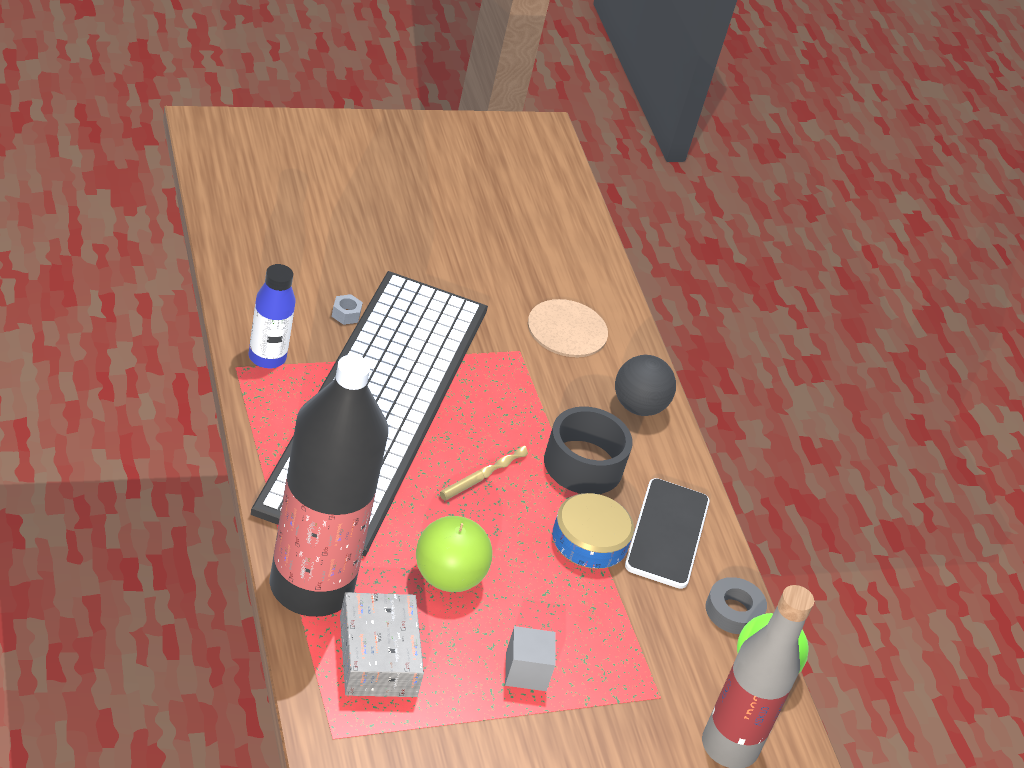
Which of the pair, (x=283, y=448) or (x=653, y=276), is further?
(x=653, y=276)

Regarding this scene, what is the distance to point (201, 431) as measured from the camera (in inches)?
124.74

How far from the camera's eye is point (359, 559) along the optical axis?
1.92 meters

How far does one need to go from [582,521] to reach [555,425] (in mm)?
132

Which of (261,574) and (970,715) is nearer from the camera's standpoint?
(261,574)

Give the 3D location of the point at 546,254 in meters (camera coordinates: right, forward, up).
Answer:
(0.044, 2.428, 0.165)

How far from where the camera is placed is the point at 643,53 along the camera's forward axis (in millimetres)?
4077

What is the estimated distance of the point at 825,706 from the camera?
3006mm

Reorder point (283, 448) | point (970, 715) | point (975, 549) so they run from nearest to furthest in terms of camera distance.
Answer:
point (283, 448)
point (970, 715)
point (975, 549)

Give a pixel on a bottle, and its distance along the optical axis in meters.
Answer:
(273, 318), 2.127 meters

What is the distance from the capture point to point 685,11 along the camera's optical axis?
3854 mm

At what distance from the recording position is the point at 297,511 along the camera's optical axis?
72.56 inches

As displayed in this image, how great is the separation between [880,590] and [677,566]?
1230 millimetres

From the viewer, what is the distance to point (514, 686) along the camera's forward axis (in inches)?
75.59

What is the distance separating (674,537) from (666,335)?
1.50m

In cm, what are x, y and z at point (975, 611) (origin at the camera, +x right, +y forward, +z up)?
(78.1, 321.9, -38.3)

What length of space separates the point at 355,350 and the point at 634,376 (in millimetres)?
323

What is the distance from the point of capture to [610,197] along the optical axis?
3852 mm
